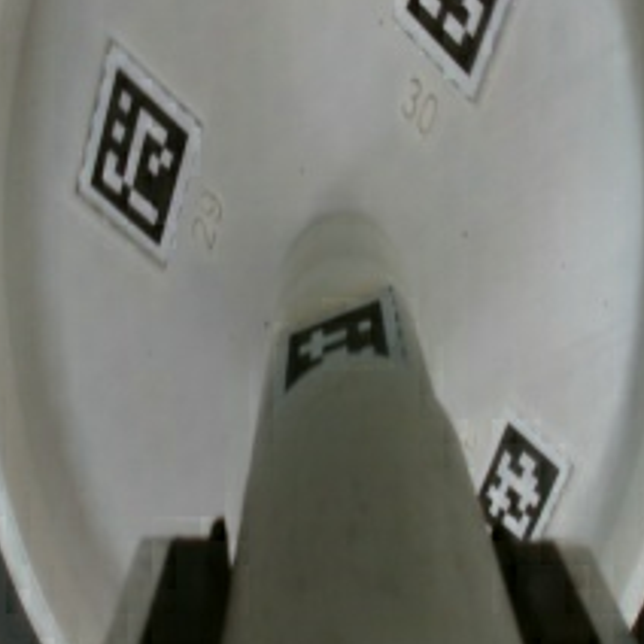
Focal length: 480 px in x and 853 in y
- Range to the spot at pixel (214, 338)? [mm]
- The spot at pixel (214, 338) sits about 142 millimetres away.
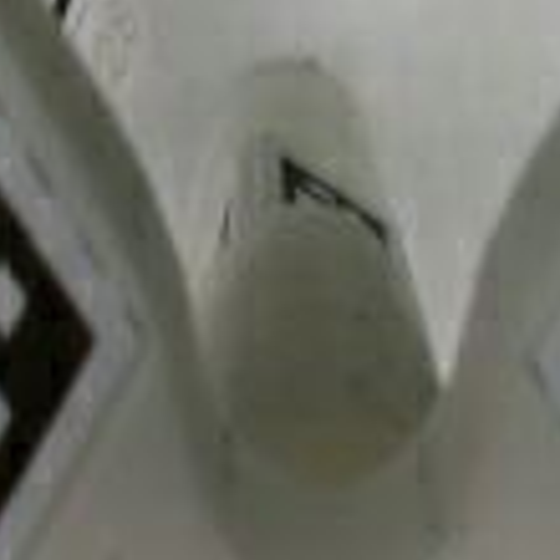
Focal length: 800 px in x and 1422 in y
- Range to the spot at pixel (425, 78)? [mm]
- The spot at pixel (425, 78) sits about 175 millimetres away.
